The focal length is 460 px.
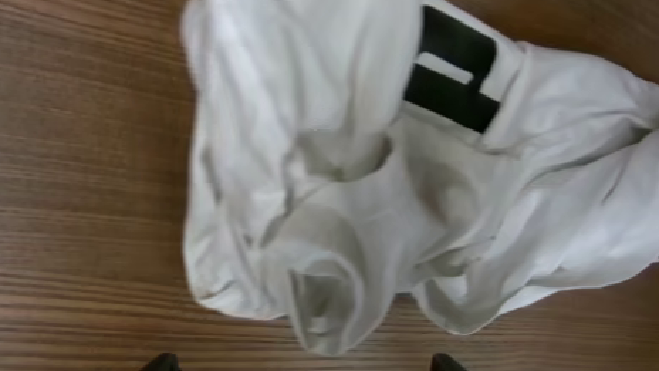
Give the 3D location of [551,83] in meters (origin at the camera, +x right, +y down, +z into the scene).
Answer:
(0.131, -0.060, 0.282)

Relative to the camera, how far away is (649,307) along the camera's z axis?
0.49 metres

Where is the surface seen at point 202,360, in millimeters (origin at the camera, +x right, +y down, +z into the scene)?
(-81, 112, 285)

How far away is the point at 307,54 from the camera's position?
21.9 cm

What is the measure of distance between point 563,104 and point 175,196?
237mm

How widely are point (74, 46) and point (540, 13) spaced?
0.26 meters

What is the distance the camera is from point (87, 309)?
24.3 centimetres

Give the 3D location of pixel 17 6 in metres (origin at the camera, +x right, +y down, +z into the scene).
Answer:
(-0.129, -0.074, 0.187)

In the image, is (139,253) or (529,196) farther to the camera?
(529,196)

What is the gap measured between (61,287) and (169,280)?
55 millimetres

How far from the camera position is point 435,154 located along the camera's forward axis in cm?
26.9

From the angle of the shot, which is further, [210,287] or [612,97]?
[612,97]

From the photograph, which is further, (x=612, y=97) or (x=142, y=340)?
(x=612, y=97)

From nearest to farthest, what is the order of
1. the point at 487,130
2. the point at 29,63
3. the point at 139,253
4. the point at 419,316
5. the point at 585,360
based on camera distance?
the point at 29,63
the point at 139,253
the point at 487,130
the point at 419,316
the point at 585,360

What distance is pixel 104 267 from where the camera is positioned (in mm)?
239

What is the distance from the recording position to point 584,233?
0.29 m

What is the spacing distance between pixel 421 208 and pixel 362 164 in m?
0.04

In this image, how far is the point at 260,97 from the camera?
0.22 m

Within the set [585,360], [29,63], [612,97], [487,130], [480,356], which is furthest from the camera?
[585,360]

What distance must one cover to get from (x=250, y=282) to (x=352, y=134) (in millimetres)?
95

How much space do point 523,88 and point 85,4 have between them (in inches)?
9.10

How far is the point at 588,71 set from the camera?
29.2cm

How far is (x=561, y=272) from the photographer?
1.012 ft
